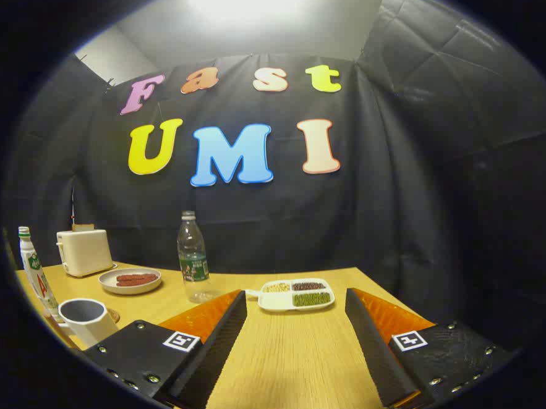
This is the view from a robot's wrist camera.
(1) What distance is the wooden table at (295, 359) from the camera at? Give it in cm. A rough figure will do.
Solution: 17 cm.
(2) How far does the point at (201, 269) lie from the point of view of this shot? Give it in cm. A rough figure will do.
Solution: 39 cm.
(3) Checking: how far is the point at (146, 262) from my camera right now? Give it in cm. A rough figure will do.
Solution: 70 cm.
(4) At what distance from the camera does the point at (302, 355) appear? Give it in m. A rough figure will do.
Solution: 0.18 m.
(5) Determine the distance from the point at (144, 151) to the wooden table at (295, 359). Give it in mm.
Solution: 1008 mm.
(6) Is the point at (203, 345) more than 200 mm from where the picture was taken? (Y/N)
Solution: N.
